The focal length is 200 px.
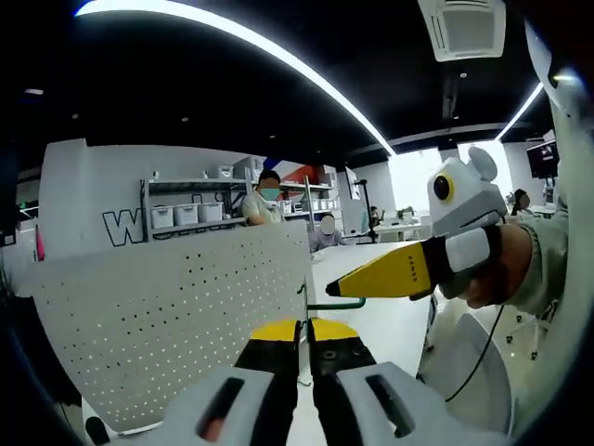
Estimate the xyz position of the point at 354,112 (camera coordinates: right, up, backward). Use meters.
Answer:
(0.824, 1.747, -2.567)

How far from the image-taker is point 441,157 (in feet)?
14.642

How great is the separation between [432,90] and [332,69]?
1890mm

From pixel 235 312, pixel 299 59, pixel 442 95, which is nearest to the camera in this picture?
pixel 235 312

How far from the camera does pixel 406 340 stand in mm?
421

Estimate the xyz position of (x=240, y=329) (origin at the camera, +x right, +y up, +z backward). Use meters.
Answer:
(-0.131, -0.225, -0.379)

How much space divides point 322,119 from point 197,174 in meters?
2.425

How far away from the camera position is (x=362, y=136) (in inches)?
166.14

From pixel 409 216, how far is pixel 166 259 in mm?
4170

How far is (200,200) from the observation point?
110.57 inches

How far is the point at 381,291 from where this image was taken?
0.099 meters

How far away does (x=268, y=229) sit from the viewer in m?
0.481

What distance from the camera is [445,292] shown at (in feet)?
0.321

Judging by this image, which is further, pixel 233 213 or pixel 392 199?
pixel 392 199

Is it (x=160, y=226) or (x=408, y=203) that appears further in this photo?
(x=408, y=203)

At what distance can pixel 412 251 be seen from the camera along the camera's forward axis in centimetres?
9.6

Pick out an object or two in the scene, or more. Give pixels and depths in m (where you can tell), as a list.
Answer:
- green hook (342,303)
- plate before grey shelving (158,288): 0.257 m
- mounting plate (177,316): 0.276 m

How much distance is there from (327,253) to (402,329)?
58.25 inches
